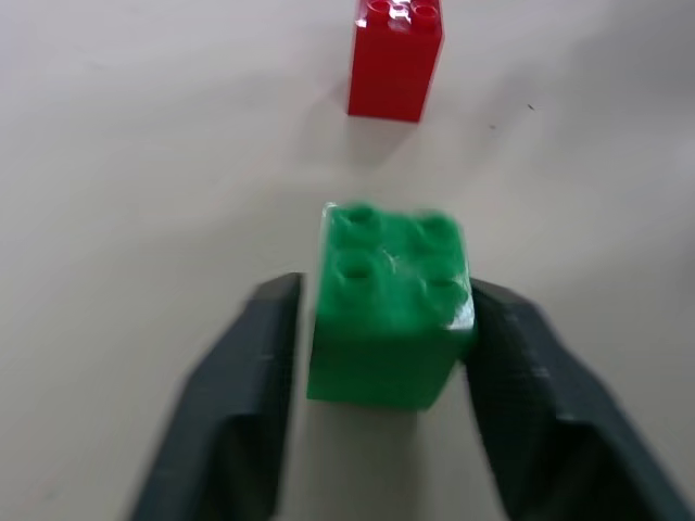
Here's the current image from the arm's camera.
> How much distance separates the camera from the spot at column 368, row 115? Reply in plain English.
Depth: 17.8 centimeters.
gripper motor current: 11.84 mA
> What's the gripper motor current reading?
The gripper motor current reads 11.84 mA.
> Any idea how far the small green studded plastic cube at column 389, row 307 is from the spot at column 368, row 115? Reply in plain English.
Somewhere around 11.6 centimeters.
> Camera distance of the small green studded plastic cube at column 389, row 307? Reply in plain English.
Approximately 8.5 centimeters.
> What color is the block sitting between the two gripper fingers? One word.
Green
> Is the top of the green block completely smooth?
No, the top of the green block has raised round studs.
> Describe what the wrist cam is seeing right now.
Two dark gripper fingers are on either side of a green studded block. A red studded block sits beyond it, partly cut off by the top edge of the view. The background is a plain, pale surface with a couple of tiny dark specks.
